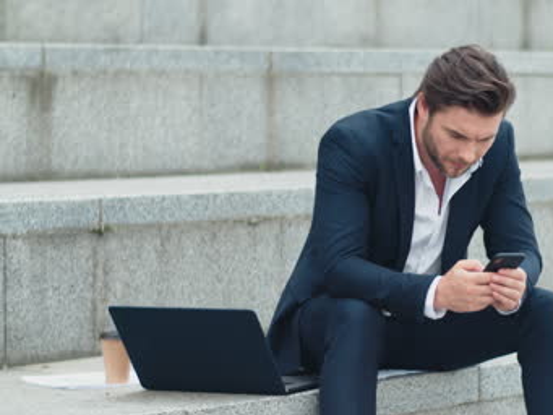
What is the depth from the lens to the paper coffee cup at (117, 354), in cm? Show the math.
Opposite edges: (111, 330), (119, 384)
Physical size across the line of sight ≈ 18.1 cm
Size in pixels = √((119 − 111)² + (384 − 330)²) = 55 px
Focal length ≈ 1580 px
Distance from the camera = focal length × physical size ÷ size in pixels = 1580 × 18.1 ÷ 55 = 520.0 cm
